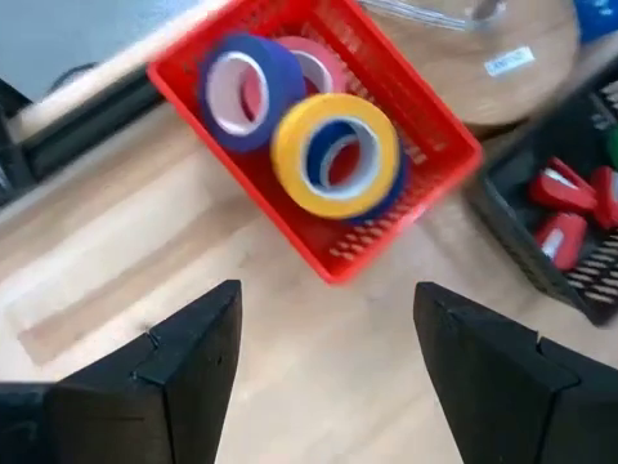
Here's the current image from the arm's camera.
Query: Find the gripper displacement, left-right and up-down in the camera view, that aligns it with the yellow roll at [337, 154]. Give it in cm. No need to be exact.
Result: 1cm right, 2cm up.
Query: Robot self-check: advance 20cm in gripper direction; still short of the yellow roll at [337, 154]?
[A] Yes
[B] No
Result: [B]
